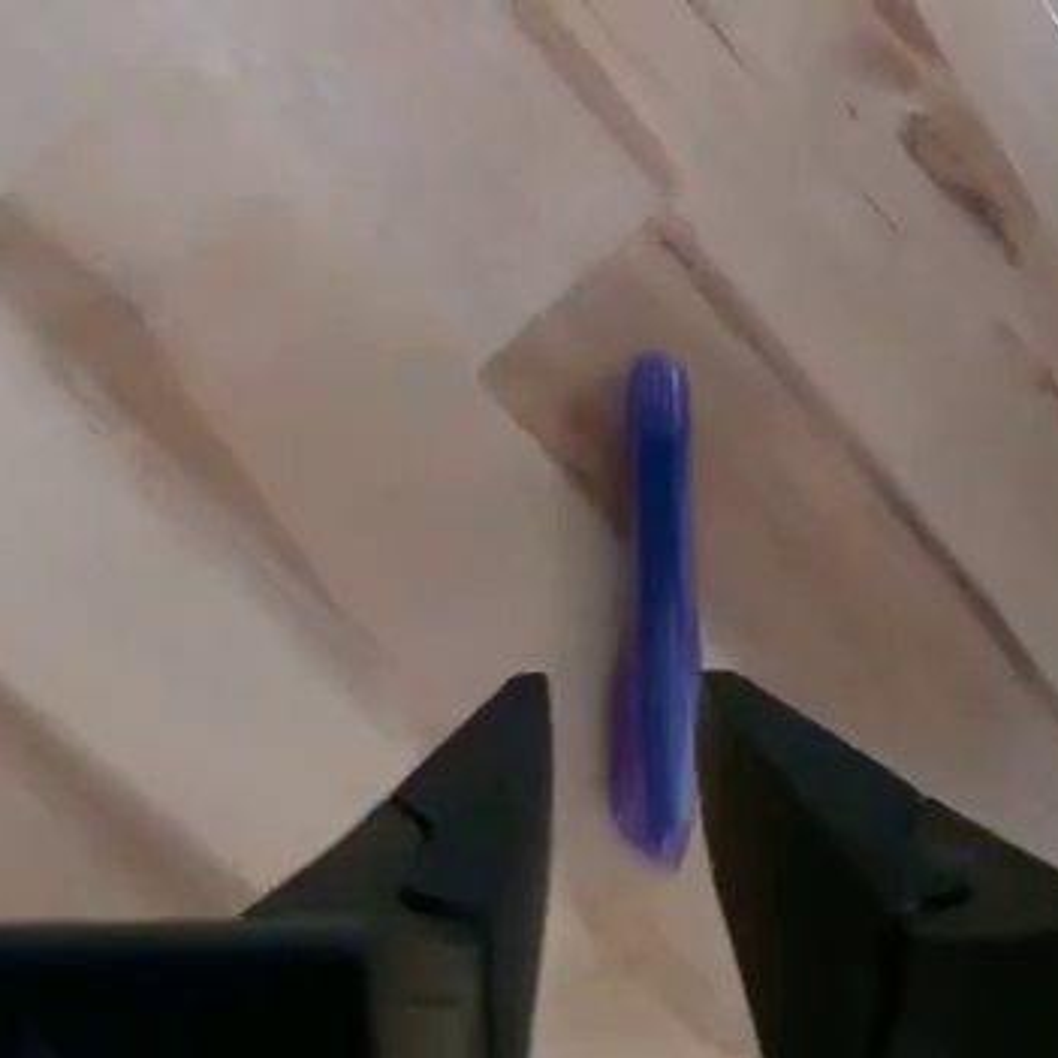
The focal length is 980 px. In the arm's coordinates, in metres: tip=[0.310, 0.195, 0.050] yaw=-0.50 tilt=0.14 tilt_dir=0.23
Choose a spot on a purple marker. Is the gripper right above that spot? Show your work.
Purple marker: at (649, 598)
Where the gripper would land: (567, 566)
Offset right in the image ≈ 0.013 m
Offset up in the image ≈ -0.005 m
Image right, in the arm's axes = (cos(yaw), sin(yaw)) = (cos(-0.50), sin(-0.50)) = (0.878, -0.479)
Image up, in the arm's axes = (-sin(yaw), cos(yaw)) = (0.479, 0.878)
Move = offset right × image right + offset up × image up = 0.013 × (0.878, -0.479) + (-0.005) × (0.479, 0.878) = (0.009, -0.011) m
New position = tip + move = (0.310, 0.195) + (0.009, -0.011) = (0.319, 0.184) m
Distance to move = √(0.009² + (-0.011)²) = 0.014 m
Lined up (within 0.02 m)? 0.014 < 0.02, so yes
